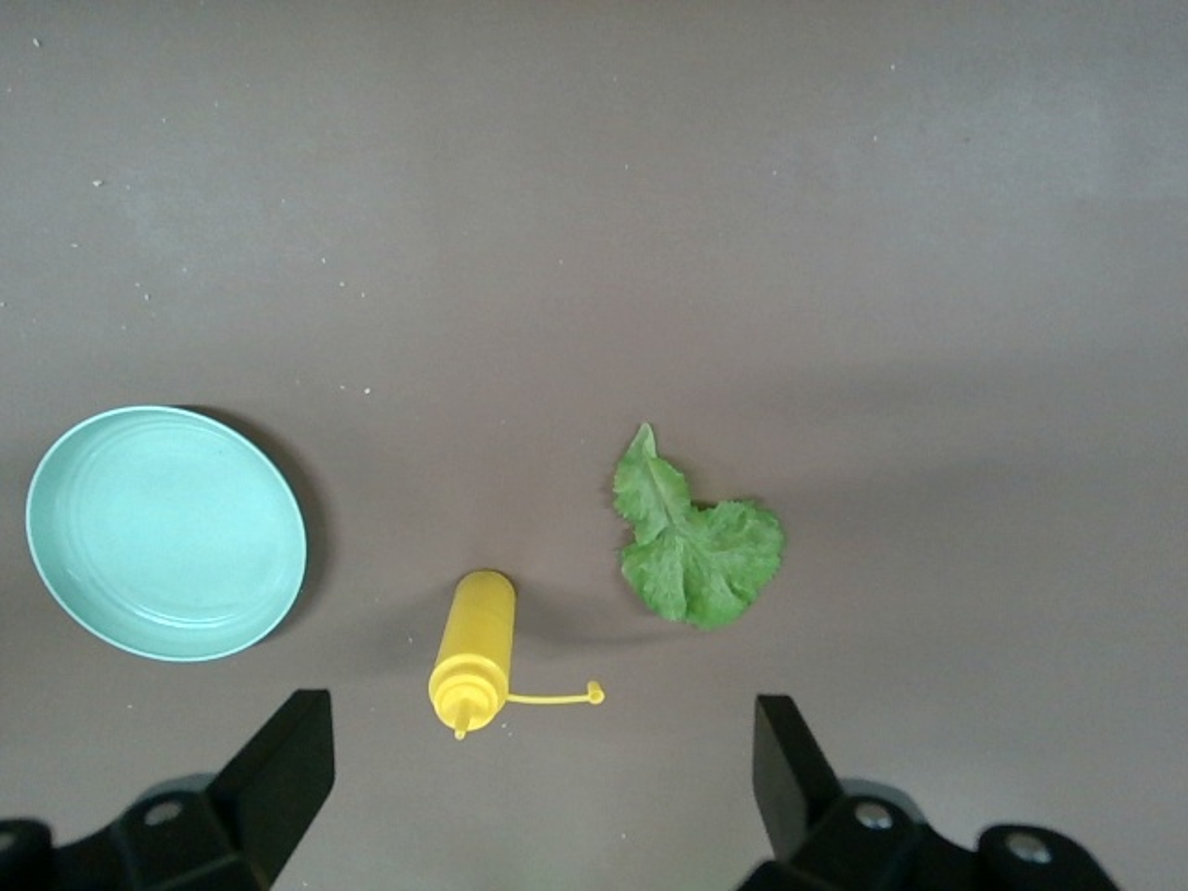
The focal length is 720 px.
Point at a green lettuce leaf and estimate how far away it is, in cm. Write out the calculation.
Location: (698, 565)
Edges: (615, 492), (756, 593)
Apparent size = √((756 - 615)² + (593 - 492)²) = 173 px
Actual size ≈ 13.9 cm
Depth = focal length × actual size / apparent size = 720 × 13.9 / 173 = 57.8 cm
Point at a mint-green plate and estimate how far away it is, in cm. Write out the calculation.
Location: (162, 524)
Edges: (28, 533), (303, 533)
Apparent size = 303 - 28 = 275 px
Actual size ≈ 19.7 cm
Depth = focal length × actual size / apparent size = 720 × 19.7 / 275 = 51.6 cm
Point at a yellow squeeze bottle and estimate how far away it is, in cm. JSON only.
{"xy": [468, 682], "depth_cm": 42.4}
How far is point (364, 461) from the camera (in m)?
0.537
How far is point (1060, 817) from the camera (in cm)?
63.6
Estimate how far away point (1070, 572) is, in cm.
57.8
